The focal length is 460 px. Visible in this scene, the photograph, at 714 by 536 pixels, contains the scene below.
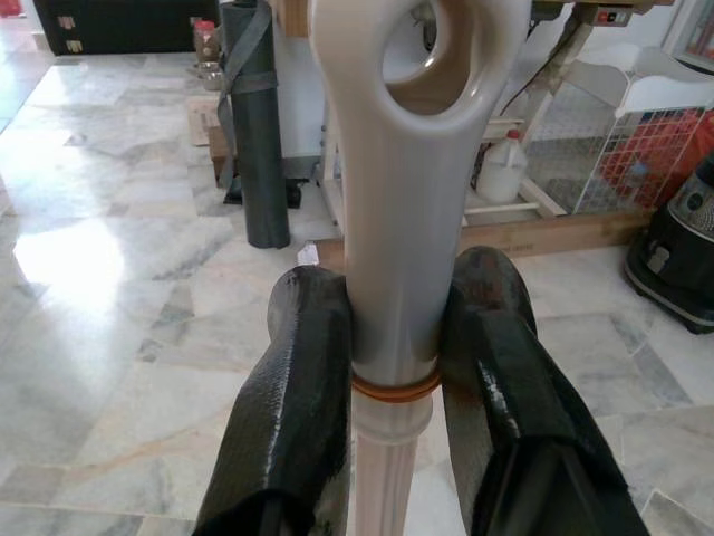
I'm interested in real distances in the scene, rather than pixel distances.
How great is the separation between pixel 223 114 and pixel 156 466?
0.799 m

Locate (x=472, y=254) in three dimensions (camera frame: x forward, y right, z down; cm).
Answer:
(10.2, 2.5, -0.3)

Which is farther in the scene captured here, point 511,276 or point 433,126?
point 511,276

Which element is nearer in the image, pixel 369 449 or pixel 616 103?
pixel 369 449

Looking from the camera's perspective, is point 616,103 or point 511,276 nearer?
point 511,276

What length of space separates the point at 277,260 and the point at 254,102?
17.12 inches

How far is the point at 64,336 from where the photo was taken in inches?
41.03

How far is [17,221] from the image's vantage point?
136.6 cm

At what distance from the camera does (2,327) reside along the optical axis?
105.2 cm

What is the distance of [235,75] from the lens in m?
1.042

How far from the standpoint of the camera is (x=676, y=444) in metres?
0.924

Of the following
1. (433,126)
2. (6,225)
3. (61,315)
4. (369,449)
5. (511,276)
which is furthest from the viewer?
(6,225)

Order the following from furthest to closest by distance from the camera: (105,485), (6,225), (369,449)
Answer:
(6,225) > (105,485) > (369,449)

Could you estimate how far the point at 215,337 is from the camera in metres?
1.067

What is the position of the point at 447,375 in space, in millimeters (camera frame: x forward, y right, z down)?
(85, 16, 20)

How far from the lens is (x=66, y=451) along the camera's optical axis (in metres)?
0.842

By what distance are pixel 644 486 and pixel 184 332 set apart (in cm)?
101.1

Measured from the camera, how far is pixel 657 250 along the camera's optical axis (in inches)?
48.72

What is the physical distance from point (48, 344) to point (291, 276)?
1.167 metres

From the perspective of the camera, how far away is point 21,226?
53.09 inches

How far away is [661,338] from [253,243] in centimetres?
112.5

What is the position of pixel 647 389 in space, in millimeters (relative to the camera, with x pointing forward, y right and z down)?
(1029, 653, 278)

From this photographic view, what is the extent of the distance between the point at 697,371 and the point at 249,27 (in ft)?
4.279
